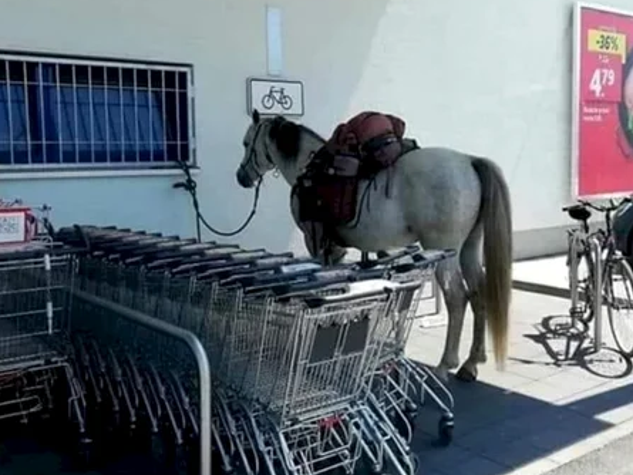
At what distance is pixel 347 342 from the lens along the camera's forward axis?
2761mm

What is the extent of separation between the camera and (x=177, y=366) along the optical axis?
10.6ft

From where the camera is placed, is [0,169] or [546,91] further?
[546,91]

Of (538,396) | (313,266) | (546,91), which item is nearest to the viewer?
(313,266)

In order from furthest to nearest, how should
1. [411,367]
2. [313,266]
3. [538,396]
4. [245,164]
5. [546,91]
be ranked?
[546,91] > [245,164] > [538,396] > [411,367] > [313,266]

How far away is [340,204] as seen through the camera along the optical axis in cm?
478

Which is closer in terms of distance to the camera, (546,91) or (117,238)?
(117,238)

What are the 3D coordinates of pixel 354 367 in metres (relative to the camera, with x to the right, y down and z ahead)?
(0.14, 0.48, 2.86)

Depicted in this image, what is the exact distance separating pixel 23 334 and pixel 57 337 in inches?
5.8

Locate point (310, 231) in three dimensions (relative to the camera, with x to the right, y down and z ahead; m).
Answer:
(-0.04, -0.04, 5.13)

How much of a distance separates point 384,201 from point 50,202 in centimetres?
233

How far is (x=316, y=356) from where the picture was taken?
2.72 metres

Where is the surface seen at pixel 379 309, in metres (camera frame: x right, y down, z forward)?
(0.23, 0.26, 2.78)

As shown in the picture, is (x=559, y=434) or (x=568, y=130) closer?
(x=559, y=434)

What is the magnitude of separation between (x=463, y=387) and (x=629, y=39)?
7.22 m

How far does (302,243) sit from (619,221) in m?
3.90

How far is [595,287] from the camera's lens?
17.0 ft

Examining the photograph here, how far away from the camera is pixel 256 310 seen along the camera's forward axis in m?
2.80

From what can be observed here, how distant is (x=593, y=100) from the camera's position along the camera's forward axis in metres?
9.66

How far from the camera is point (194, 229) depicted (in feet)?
19.9

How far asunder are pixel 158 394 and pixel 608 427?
2250mm

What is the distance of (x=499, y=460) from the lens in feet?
11.5

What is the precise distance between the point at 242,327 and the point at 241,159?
357cm
